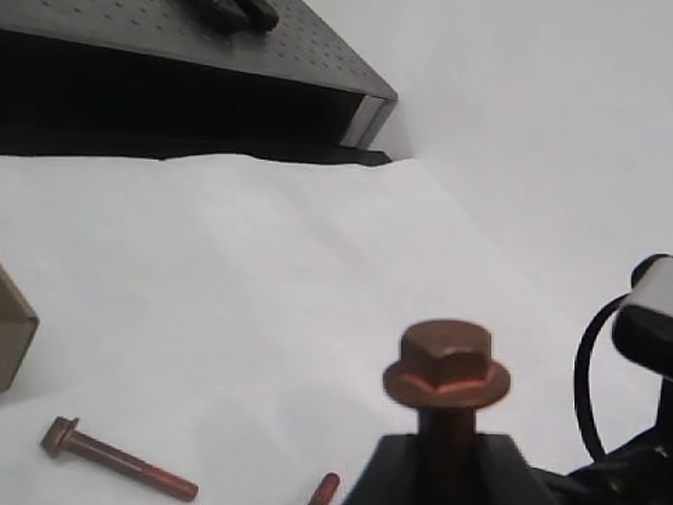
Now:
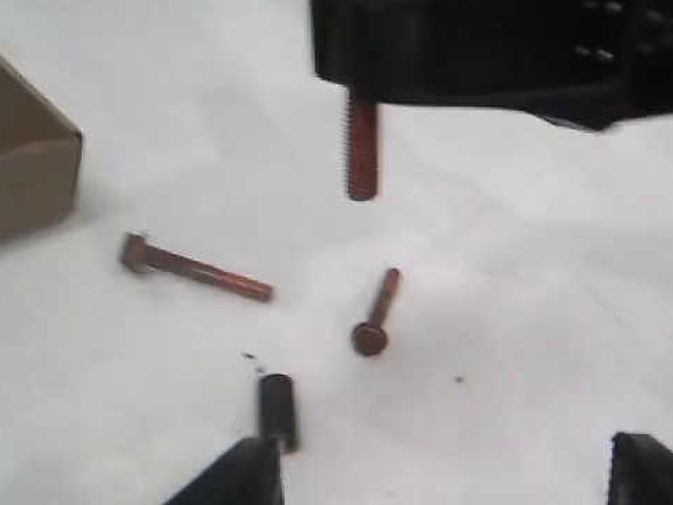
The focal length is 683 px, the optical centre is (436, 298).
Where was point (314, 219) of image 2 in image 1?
[258, 414]
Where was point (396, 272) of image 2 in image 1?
[335, 478]
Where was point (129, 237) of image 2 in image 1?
[59, 422]
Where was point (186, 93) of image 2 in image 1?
[161, 274]
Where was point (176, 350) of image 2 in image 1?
out of view
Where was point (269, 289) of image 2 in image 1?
[194, 488]
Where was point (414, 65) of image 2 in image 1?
moved
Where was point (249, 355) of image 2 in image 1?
out of view
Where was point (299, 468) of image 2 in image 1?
out of view
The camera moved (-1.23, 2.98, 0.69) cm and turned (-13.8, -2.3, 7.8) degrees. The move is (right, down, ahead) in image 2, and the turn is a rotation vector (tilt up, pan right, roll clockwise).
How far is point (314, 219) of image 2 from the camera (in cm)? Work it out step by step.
In image 1: (258, 414)
Lens distortion: small
Without the rotation = (258, 414) rotated by (13.8, 2.3, -7.8) degrees = (295, 269)
Disparity in y = 269 - 219 = 50 px
Pixels from centre = 269 - 298 = -29 px
Depth = (focal length * move down - pixels from centre * move ahead) / disparity = (683 * 2.98 - (-29) * 0.69) / 50 = (2035.34 - (-20.01)) / 50 = 2055.35 / 50 = 41.1 cm
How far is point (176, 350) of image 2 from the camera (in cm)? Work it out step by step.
In image 1: out of view, so can't triangulate
Estimated depth ≈ 31.8 cm
